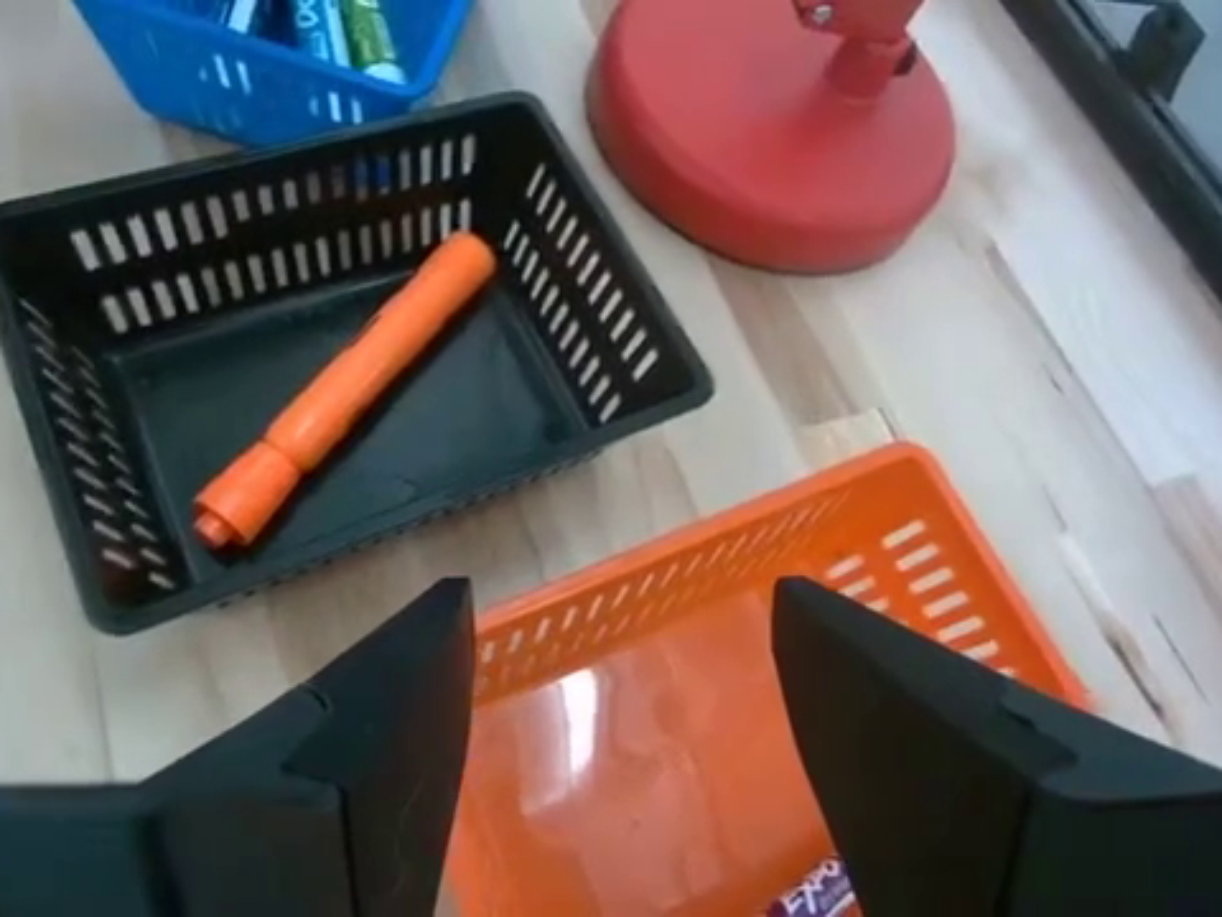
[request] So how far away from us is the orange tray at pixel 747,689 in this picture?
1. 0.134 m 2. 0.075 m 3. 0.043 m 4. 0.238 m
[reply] 4
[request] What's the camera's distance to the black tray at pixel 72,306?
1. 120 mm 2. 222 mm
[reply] 2
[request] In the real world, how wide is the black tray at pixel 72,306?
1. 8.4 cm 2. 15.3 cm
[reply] 2
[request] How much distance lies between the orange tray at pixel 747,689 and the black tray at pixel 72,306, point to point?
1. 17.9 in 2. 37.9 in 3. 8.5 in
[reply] 3
